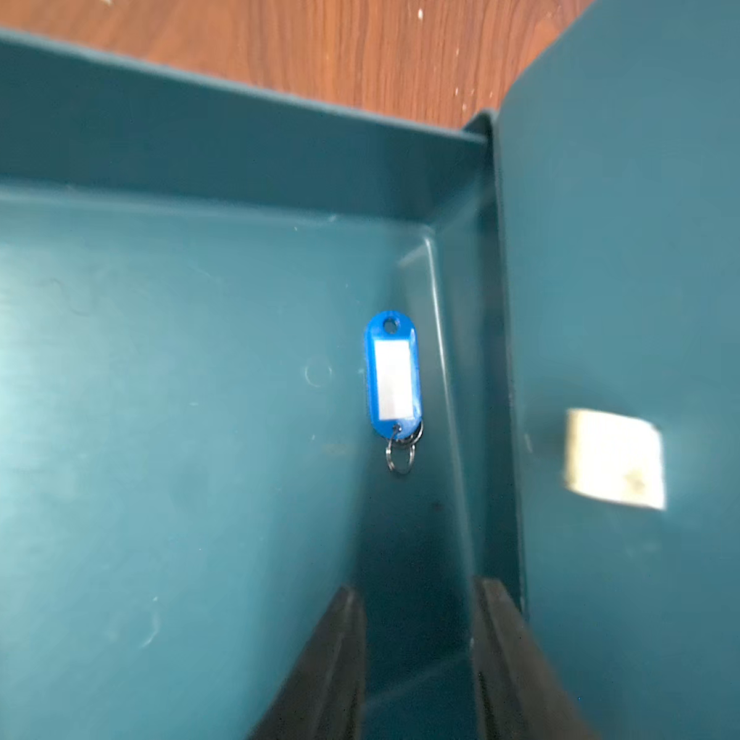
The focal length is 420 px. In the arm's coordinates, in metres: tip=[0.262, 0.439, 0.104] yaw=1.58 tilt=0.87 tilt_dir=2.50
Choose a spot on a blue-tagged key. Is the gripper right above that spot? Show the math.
Blue-tagged key: pixel (391, 340)
Spot straight below the gripper: (394, 607)
Offset right in the image ≈ 0.045 m
Offset up in the image ≈ 0.080 m
Image right, in the arm's axes = (cos(yaw), sin(yaw)) = (cos(1.58), sin(1.58)) = (-0.009, 1.000)
Image up, in the arm's axes = (-sin(yaw), cos(yaw)) = (-1.000, -0.009)
Move = offset right × image right + offset up × image up = 0.045 × (-0.009, 1.000) + 0.080 × (-1.000, -0.009) = (-0.080, 0.044) m
New position = tip + move = (0.262, 0.439) + (-0.080, 0.044) = (0.182, 0.483) m
Distance to move = √((-0.080)² + 0.044²) = 0.091 m
Lined up (within 0.02 m)? 0.091 ≥ 0.02, so no
